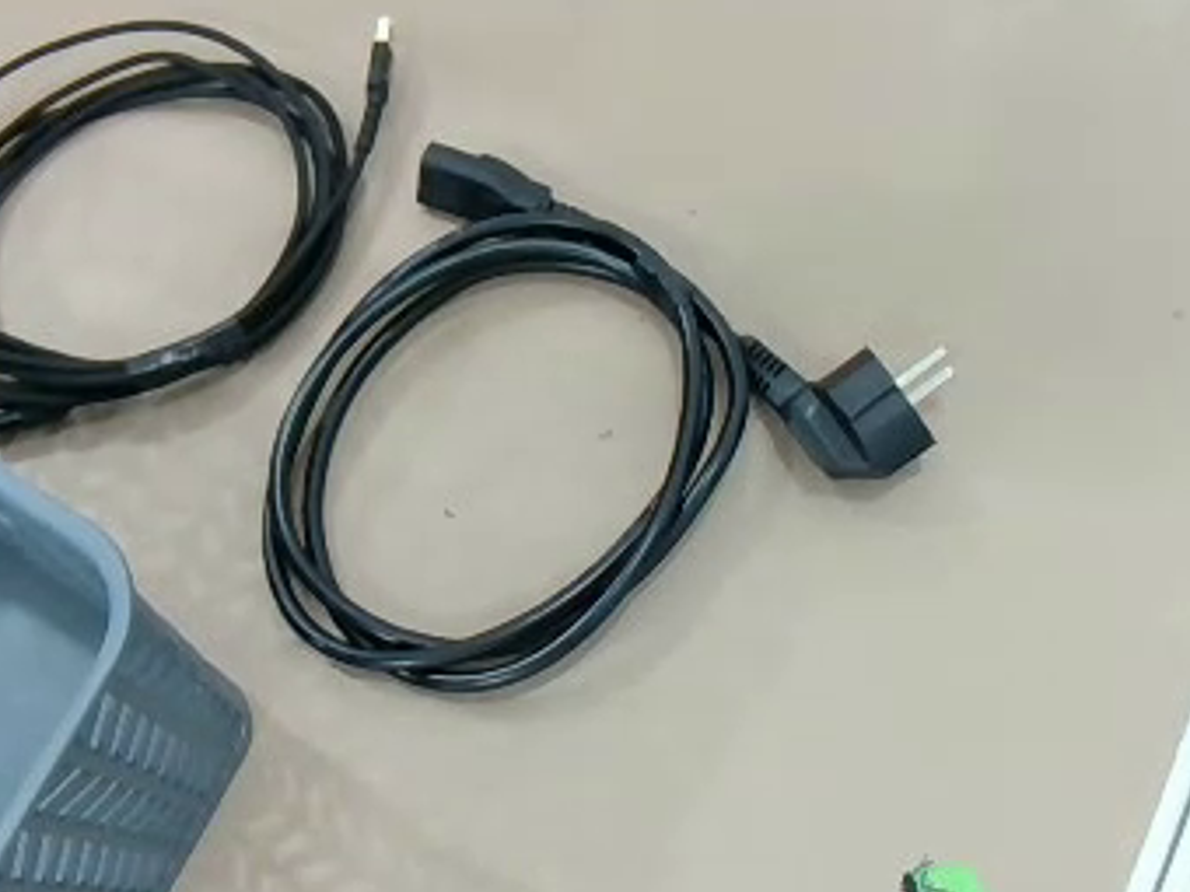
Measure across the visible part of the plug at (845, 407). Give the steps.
Actual span ≈ 3.5 cm
Endpoints: (841, 478), (848, 362)
Apparent span = √((848 − 841)² + (478 − 362)²) = 116 px
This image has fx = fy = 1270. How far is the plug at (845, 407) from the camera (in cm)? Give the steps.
Depth = focal length × actual span ÷ apparent span = 1270 × 3.5 ÷ 116 = 38.3 cm
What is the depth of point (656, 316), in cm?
41.4
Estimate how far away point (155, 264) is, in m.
0.43
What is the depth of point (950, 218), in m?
0.42
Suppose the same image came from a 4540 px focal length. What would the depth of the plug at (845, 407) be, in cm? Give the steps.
Depth = focal length × actual span ÷ apparent span = 4540 × 3.5 ÷ 116 = 137.0 cm
